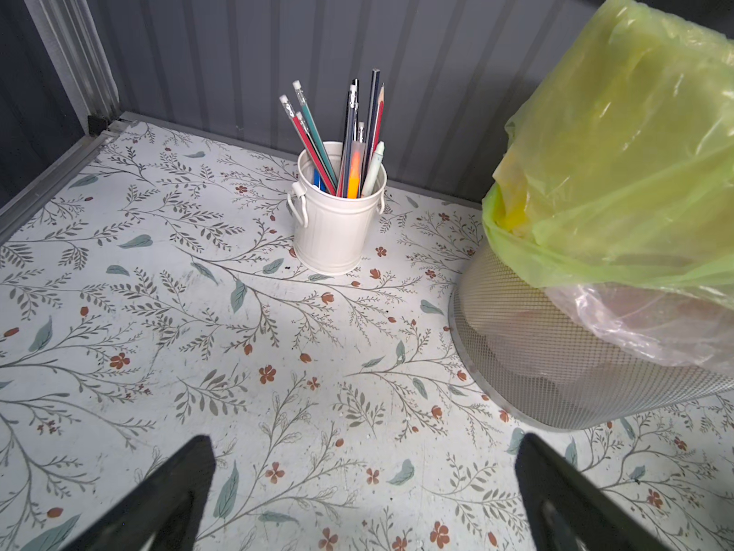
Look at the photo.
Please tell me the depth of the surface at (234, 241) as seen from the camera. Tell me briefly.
Seen from the camera, the surface at (234, 241) lies at a depth of 37.7cm.
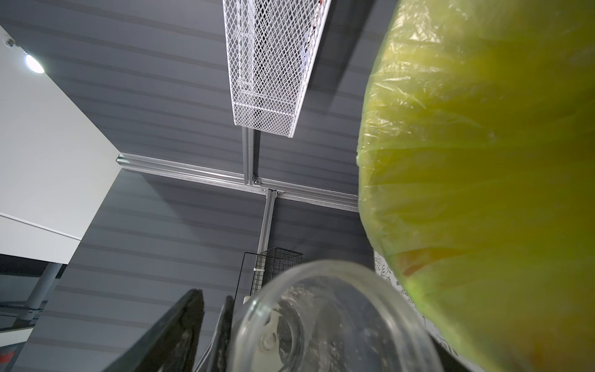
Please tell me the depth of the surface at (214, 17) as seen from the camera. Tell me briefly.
Seen from the camera, the surface at (214, 17) lies at a depth of 34.9cm.
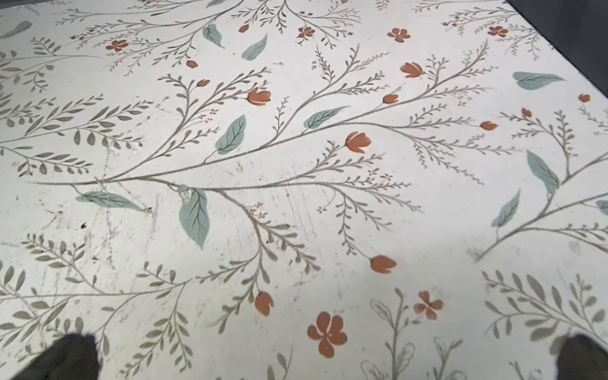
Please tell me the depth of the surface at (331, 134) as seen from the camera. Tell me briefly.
Seen from the camera, the surface at (331, 134) lies at a depth of 28.4cm.
